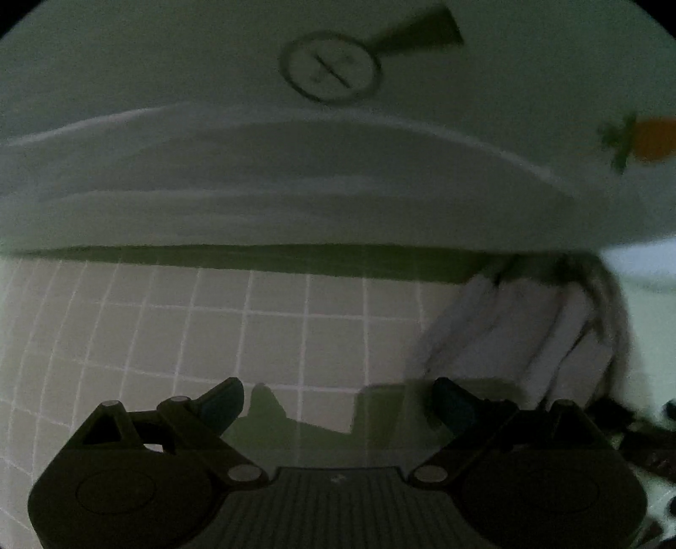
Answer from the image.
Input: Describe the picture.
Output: In a dim view, a dark gripper faces a surface with a pale grid pattern, with a crumpled greyish cloth on the right and a pale printed item across the top.
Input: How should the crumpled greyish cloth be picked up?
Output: Pinch a raised fold gently and lift it slowly so it doesn't snag.
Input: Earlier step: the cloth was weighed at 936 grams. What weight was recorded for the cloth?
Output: The recorded weight was 936 grams.
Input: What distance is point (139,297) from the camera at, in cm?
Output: around 18.4 centimetres
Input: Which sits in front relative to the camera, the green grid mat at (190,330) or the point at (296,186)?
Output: the point at (296,186)
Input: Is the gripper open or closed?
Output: It is open.
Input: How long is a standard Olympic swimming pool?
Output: A standard Olympic swimming pool is 50 metres long.
